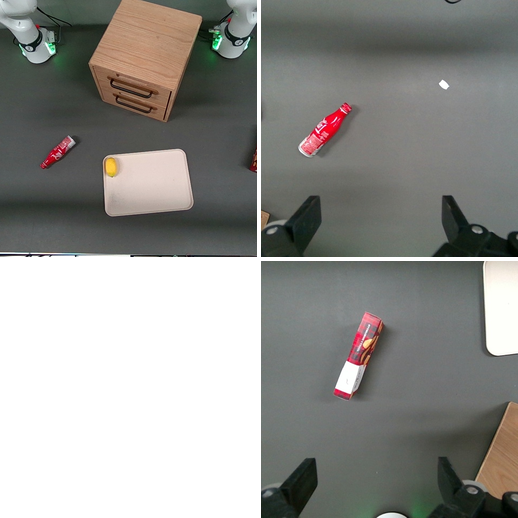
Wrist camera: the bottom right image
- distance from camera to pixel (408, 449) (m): 0.630
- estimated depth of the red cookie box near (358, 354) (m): 0.480
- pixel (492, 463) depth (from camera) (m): 0.579
